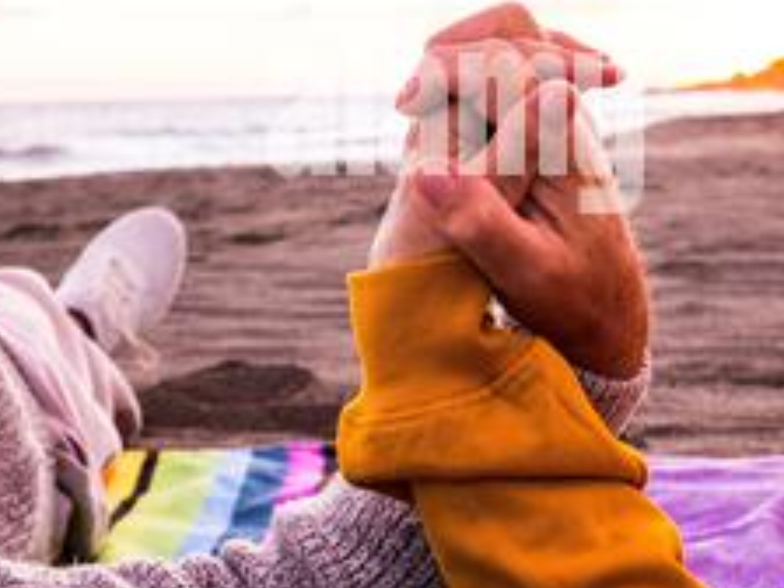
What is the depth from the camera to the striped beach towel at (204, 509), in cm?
174.6
